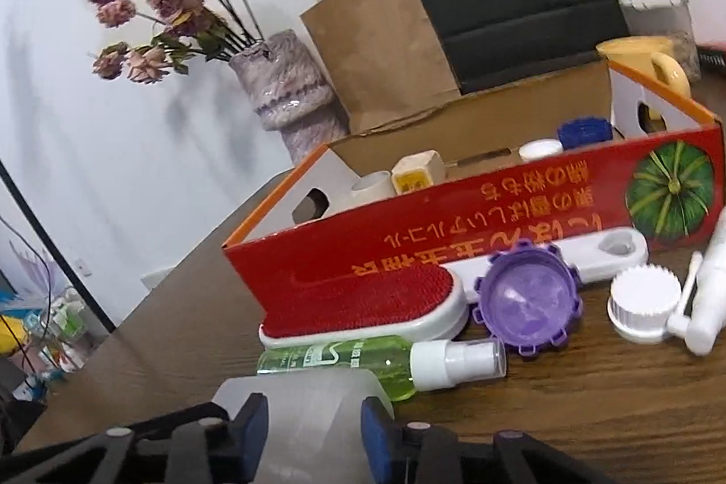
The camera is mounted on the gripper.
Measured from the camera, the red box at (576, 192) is 182 millimeters away.
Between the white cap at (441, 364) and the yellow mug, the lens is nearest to the white cap.
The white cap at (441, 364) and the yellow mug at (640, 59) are 383 millimeters apart.
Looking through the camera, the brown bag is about 536 millimeters away.
